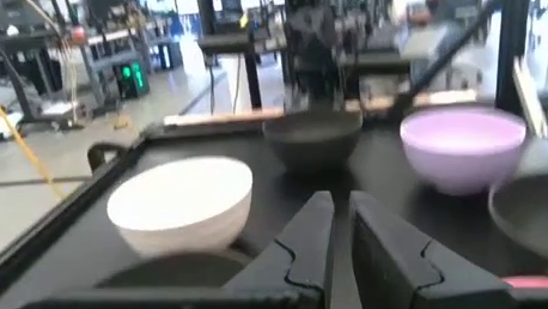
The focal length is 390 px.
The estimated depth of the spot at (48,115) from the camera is 161 in.
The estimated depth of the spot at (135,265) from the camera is 12 in.
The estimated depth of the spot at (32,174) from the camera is 119 in.
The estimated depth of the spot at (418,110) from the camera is 30 in.
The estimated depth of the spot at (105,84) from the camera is 187 in.
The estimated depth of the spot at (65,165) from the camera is 123 in.
